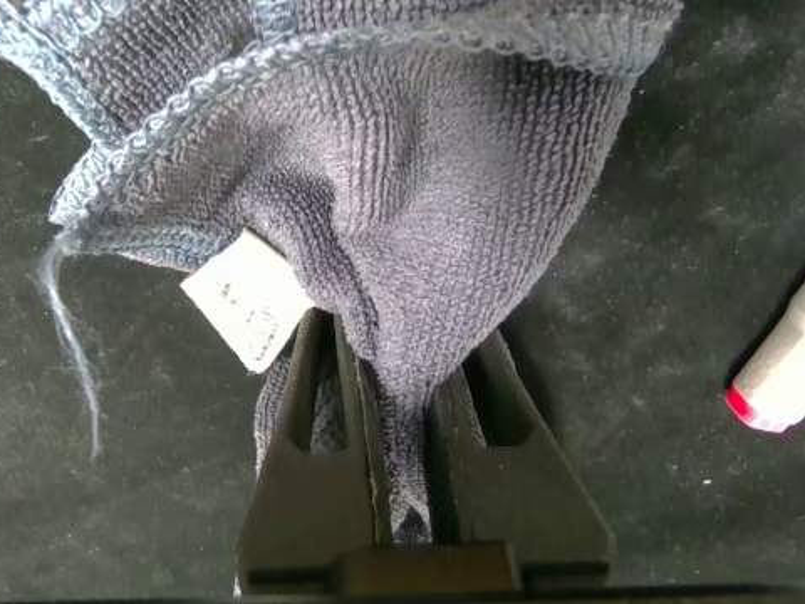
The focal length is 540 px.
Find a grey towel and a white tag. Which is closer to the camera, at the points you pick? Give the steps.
Grey towel: pixel (378, 128), depth ≈ 8.8 cm
White tag: pixel (244, 291), depth ≈ 11.4 cm
Depths: 8.8 < 11.4
Closer to the camera: grey towel
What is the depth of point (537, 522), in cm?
7.2
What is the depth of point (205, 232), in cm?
10.7
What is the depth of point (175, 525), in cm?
16.7
